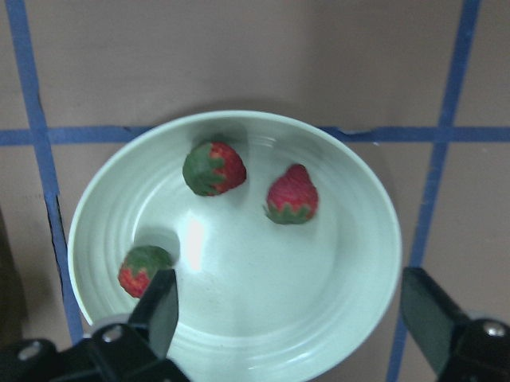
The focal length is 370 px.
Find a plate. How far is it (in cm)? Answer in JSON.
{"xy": [280, 300], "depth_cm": 24.8}
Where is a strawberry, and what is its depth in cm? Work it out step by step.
Position in the image: (292, 196)
Endpoints: (292, 165), (292, 223)
Size in the image = 223 − 165 = 58 px
True size ≈ 3.3 cm
Distance = focal length × true size / size in the image = 370 × 3.3 / 58 = 21.1 cm
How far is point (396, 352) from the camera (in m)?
0.275
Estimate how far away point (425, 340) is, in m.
0.123
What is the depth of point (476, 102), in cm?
21.5
